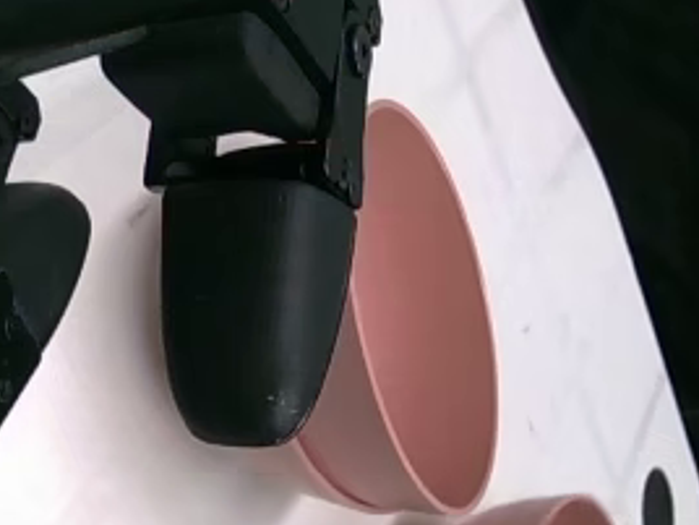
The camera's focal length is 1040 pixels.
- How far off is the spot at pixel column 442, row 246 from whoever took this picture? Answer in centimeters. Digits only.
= 35.7
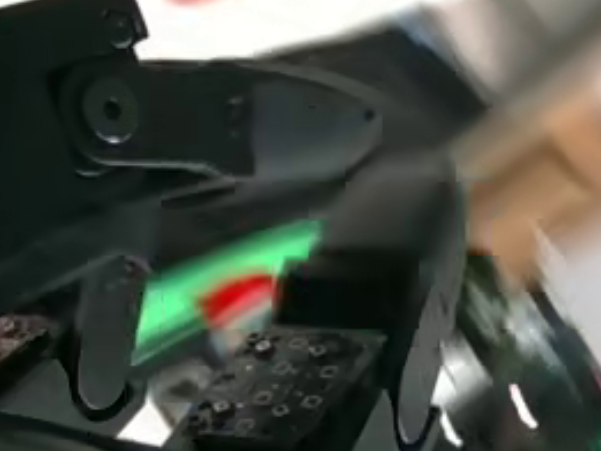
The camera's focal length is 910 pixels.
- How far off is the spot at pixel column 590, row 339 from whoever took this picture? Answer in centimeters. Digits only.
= 255.2
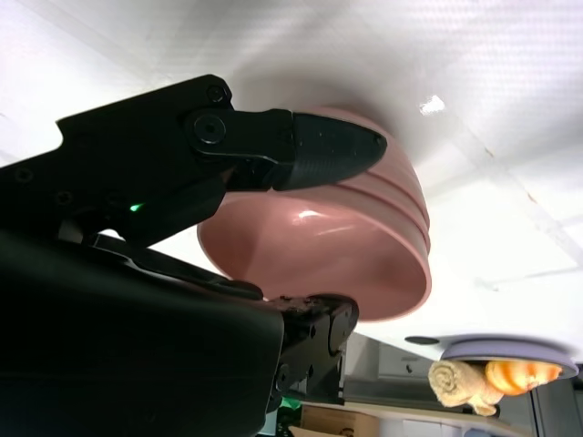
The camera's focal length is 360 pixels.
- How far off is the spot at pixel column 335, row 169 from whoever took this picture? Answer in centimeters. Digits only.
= 10.8
